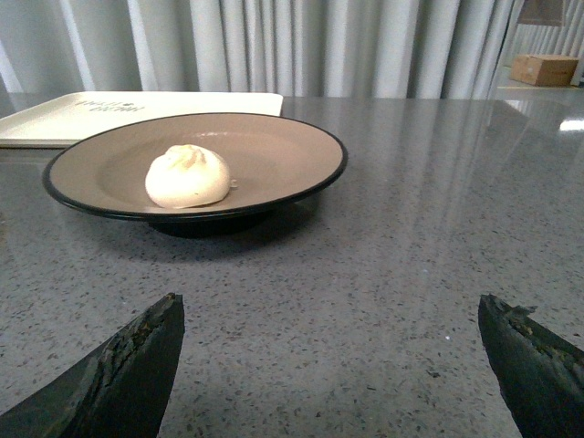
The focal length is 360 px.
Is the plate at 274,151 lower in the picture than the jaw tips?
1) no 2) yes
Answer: 1
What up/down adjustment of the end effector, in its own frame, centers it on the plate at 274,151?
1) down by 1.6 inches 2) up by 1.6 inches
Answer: 1
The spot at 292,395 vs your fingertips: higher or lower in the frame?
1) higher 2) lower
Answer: 2
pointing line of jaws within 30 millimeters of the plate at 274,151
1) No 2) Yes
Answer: 1
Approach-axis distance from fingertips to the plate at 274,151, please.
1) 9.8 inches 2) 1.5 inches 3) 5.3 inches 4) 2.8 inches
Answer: 1
